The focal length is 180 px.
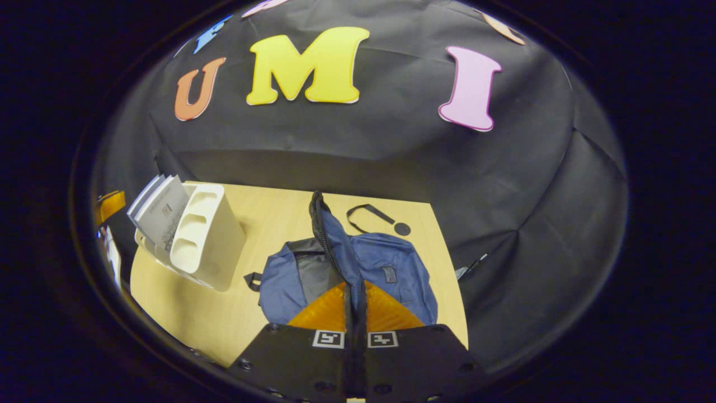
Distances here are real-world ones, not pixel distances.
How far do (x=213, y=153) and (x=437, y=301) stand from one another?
38.04 inches

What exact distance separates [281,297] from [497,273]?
3.300 ft

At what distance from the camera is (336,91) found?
15.97 inches

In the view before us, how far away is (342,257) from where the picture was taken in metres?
0.146

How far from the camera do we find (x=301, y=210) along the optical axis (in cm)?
62.9

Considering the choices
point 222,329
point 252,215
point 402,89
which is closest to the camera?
point 222,329

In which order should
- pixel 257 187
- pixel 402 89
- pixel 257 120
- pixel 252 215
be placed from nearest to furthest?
1. pixel 402 89
2. pixel 257 120
3. pixel 252 215
4. pixel 257 187

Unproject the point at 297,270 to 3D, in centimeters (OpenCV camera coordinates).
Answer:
(-13.5, 13.6, 40.2)

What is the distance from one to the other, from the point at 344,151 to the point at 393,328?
0.568m

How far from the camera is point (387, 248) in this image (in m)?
0.495

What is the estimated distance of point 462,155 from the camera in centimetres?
51.6

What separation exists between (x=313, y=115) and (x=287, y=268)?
49.2 centimetres

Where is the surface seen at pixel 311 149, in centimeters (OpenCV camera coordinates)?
(-14.0, -25.6, 55.1)

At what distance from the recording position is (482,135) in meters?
0.440

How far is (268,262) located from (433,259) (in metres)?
0.477

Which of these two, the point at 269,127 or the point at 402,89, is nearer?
the point at 402,89

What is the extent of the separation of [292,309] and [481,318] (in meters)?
1.004

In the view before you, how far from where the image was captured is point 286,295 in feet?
1.170

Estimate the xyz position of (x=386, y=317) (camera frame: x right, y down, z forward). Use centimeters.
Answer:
(1.8, 6.3, 8.9)

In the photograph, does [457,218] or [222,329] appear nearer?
[222,329]

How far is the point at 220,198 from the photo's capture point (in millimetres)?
345

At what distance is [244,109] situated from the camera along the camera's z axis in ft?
1.426

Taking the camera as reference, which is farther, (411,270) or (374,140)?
(374,140)
